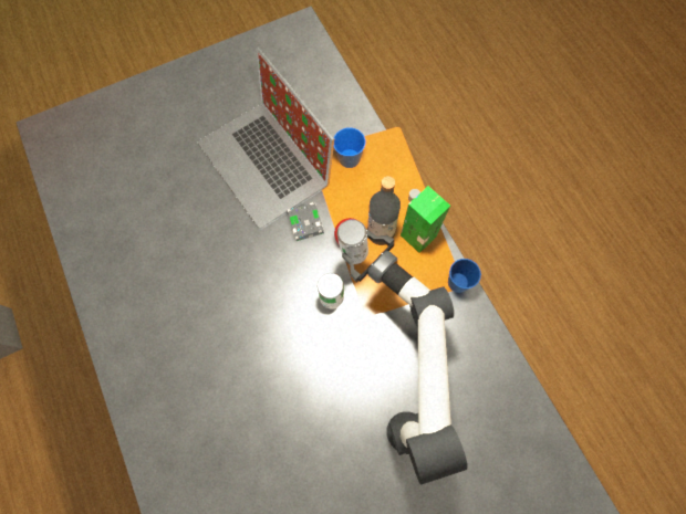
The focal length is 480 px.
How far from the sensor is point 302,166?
1.397 meters

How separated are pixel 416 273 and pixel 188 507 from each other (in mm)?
797

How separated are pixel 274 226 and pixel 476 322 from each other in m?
0.605

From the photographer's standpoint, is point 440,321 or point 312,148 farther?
point 312,148

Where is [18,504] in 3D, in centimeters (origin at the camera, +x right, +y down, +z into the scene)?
(-124.9, 95.3, 186.8)

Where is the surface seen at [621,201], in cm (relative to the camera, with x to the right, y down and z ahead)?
(128.6, -25.6, 221.9)

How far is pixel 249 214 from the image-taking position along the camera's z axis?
1354 millimetres

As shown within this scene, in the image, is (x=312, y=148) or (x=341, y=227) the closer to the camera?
(x=341, y=227)

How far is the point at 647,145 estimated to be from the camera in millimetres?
2310

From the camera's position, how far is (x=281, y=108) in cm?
135.6

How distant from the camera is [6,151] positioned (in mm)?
2369

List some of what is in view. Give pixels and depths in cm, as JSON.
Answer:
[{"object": "box", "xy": [305, 221], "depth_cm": 132.6}, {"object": "cup", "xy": [349, 146], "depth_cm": 141.0}, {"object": "can", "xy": [353, 240], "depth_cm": 105.8}]

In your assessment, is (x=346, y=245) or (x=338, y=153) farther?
(x=338, y=153)

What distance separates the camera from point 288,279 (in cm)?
130.4

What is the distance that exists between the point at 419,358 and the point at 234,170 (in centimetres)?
79.5

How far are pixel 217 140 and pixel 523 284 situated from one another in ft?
4.662

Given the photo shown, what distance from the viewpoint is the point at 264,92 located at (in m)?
1.397

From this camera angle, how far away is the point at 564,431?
1167 mm
